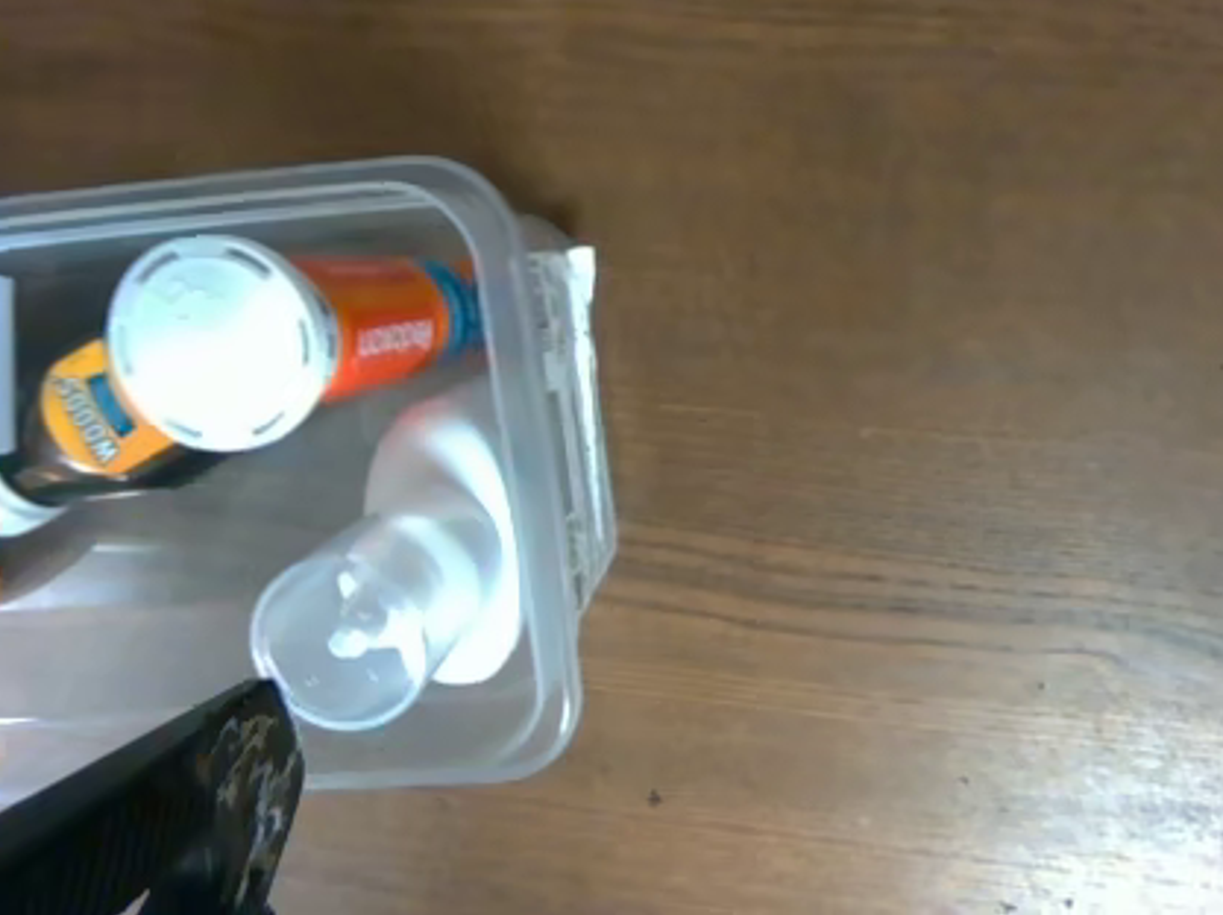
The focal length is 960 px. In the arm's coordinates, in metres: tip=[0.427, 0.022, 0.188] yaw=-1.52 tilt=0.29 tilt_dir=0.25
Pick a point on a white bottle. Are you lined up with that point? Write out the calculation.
White bottle: at (385, 614)
Going straight down, the gripper lands at: (793, 412)
Error right in the picture ≈ -0.067 m
Error up in the picture ≈ -0.015 m
Picture right, in the arm's axes = (cos(yaw), sin(yaw)) = (cos(-1.52), sin(-1.52)) = (0.051, -0.999)
Picture up, in the arm's axes = (-sin(yaw), cos(yaw)) = (0.999, 0.051)
Move = error right × picture right + error up × picture up = -0.067 × (0.051, -0.999) + (-0.015) × (0.999, 0.051) = (-0.018, 0.066) m
Goal = tip + move = (0.427, 0.022) + (-0.018, 0.066) = (0.409, 0.088) m
Length of the move = √((-0.018)² + 0.066²) = 0.068 m
Lined up (within 0.02 m)? 0.068 ≥ 0.02, so no
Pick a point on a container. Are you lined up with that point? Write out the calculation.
Container: at (109, 637)
Going straight down, the gripper lands at: (793, 412)
Error right in the picture ≈ -0.230 m
Error up in the picture ≈ -0.083 m
Picture right, in the arm's axes = (cos(yaw), sin(yaw)) = (cos(-1.52), sin(-1.52)) = (0.051, -0.999)
Picture up, in the arm's axes = (-sin(yaw), cos(yaw)) = (0.999, 0.051)
Move = error right × picture right + error up × picture up = -0.230 × (0.051, -0.999) + (-0.083) × (0.999, 0.051) = (-0.095, 0.226) m
Goal = tip + move = (0.427, 0.022) + (-0.095, 0.226) = (0.332, 0.248) m
Length of the move = √((-0.095)² + 0.226²) = 0.245 m
Lined up (within 0.02 m)? 0.245 ≥ 0.02, so no
